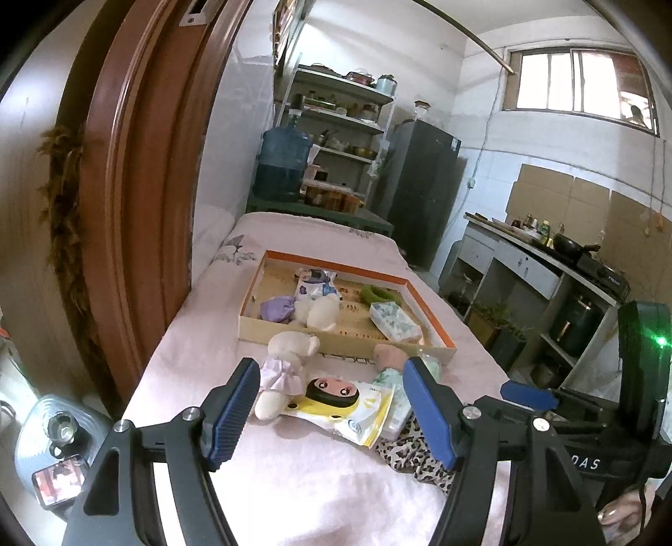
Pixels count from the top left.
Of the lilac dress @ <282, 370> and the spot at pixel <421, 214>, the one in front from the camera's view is the lilac dress @ <282, 370>.
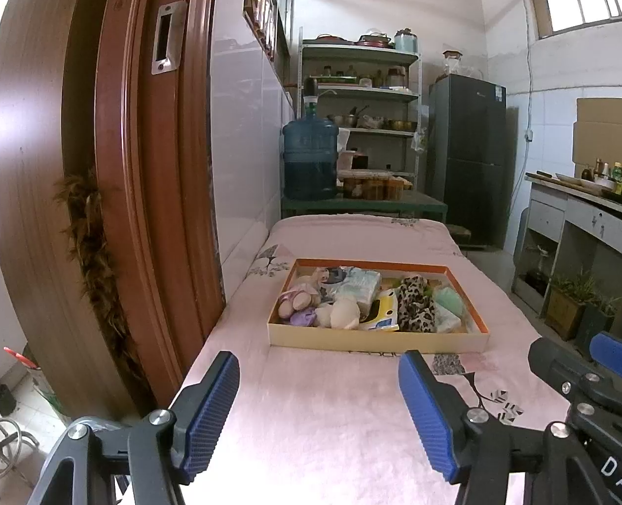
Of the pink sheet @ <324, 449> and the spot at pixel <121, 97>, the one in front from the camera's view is the pink sheet @ <324, 449>.
